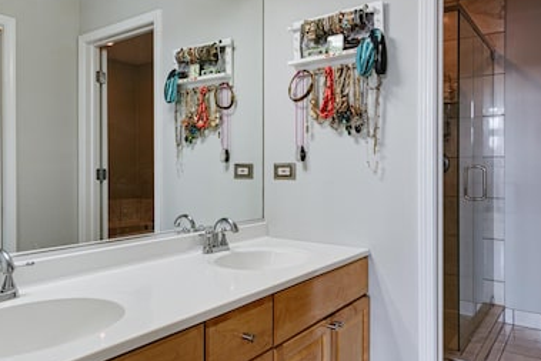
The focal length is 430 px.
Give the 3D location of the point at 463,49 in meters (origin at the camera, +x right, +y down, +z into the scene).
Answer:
(1.11, -0.77, 2.55)

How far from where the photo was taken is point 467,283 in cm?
274

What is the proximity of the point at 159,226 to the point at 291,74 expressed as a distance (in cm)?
95

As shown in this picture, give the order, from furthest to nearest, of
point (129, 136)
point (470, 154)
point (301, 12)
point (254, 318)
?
point (470, 154), point (301, 12), point (129, 136), point (254, 318)

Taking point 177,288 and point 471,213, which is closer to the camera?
point 177,288

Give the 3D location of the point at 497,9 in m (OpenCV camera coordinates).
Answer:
(1.67, -1.27, 3.26)

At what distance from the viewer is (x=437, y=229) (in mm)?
1742

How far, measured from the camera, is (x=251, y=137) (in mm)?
2178

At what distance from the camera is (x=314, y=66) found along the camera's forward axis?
6.57 ft

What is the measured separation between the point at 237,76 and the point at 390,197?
93cm

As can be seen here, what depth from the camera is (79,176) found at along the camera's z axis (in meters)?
1.44

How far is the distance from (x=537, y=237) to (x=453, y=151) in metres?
1.26

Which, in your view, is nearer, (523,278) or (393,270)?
(393,270)

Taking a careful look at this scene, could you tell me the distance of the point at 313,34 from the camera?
6.52ft

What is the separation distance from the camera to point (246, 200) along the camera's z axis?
2.16 metres

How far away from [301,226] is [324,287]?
54 centimetres

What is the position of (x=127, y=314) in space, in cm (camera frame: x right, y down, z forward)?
(-34, 32, 100)

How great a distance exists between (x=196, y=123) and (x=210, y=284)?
0.93 m

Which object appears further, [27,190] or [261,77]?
[261,77]

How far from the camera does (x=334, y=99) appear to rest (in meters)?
1.93

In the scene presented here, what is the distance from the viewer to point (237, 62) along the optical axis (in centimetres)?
210

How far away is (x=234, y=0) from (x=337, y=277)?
140 cm

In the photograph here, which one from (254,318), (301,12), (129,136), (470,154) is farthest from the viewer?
(470,154)
